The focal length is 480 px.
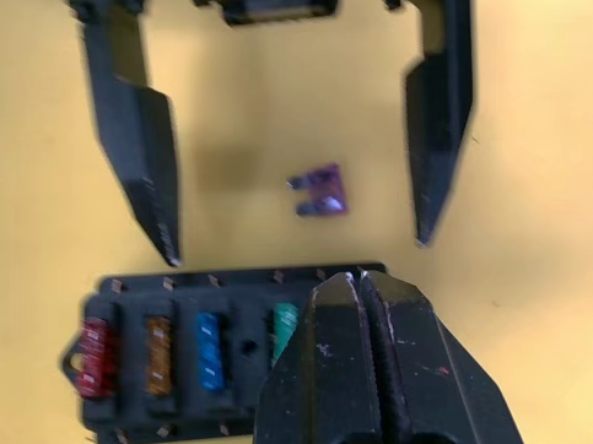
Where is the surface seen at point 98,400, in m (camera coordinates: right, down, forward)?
(-0.049, 0.045, 0.121)

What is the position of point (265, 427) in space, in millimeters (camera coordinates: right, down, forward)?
(-4, 26, 59)

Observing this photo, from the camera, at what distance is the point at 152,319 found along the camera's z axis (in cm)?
12.8

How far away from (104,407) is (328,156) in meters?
0.108

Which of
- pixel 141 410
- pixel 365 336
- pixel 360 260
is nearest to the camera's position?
pixel 365 336

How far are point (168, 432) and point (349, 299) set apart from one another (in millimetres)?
82

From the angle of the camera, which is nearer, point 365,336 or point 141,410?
point 365,336

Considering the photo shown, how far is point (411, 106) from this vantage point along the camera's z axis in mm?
135

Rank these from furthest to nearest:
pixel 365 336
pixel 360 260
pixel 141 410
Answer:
1. pixel 360 260
2. pixel 141 410
3. pixel 365 336

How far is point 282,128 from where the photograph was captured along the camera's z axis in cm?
17.9

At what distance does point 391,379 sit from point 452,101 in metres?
0.083

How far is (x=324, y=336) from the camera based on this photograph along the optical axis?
6.9 cm

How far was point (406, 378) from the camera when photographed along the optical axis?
2.46 inches

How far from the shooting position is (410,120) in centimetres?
13.6

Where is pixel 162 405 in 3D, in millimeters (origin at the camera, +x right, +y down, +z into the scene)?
(-34, 47, 123)

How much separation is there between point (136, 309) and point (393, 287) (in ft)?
0.251

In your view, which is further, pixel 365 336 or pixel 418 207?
pixel 418 207

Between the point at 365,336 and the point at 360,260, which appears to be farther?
the point at 360,260

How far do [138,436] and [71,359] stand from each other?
0.103ft

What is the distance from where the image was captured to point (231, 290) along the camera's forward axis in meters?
0.137

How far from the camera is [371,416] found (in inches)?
2.27

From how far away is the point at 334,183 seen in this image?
17.1 centimetres

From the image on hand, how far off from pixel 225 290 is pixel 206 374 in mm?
24
